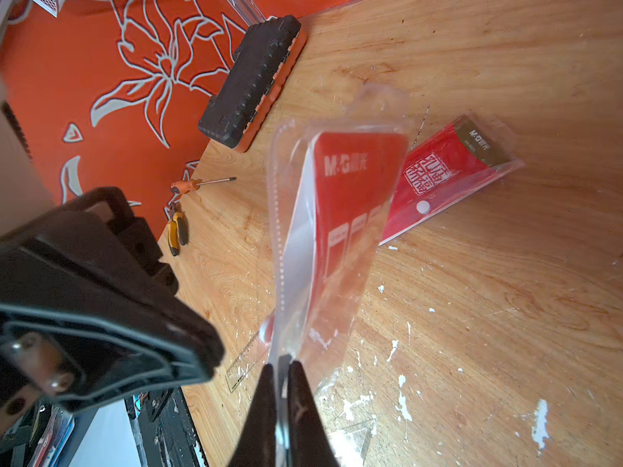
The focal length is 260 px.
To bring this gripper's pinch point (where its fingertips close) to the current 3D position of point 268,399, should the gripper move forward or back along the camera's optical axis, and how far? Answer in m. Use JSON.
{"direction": "back", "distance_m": 0.020}

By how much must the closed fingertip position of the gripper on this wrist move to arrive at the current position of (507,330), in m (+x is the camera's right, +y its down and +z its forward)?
(0.162, 0.022, 0.130)

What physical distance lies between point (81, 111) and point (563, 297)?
0.812 metres

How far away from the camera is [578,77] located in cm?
25.3

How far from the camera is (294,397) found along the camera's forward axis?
0.255 feet

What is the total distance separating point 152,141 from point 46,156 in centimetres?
21.6

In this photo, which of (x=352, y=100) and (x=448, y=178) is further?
(x=352, y=100)

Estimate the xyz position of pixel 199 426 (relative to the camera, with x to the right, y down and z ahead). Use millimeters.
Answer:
(-167, 266, 377)

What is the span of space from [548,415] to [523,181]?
0.550ft

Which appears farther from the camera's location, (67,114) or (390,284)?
(67,114)

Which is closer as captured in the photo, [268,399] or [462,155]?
[268,399]

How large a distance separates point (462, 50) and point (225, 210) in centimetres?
43.7

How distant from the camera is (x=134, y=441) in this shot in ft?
1.488

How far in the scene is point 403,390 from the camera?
251 mm

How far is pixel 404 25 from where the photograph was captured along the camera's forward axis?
1.291 ft

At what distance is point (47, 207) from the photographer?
97mm

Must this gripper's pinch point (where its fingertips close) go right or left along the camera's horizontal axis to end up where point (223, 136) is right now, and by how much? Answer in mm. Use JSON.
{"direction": "left", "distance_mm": 171}

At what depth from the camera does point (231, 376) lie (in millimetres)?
374

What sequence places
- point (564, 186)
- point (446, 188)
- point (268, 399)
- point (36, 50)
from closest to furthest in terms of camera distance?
point (268, 399), point (564, 186), point (446, 188), point (36, 50)

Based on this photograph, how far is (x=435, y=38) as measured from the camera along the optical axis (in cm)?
35.5

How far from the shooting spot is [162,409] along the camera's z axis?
1.445ft

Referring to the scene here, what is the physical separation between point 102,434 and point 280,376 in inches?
28.41

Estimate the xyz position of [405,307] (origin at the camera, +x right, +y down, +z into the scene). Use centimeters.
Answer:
(9.1, 6.8, 27.2)

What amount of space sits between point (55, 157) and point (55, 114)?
0.085 metres

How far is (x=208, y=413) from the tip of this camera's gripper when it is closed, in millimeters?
371

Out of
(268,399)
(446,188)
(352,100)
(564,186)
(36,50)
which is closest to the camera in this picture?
(268,399)

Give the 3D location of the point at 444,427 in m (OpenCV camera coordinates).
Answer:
(0.105, 0.145, 0.228)
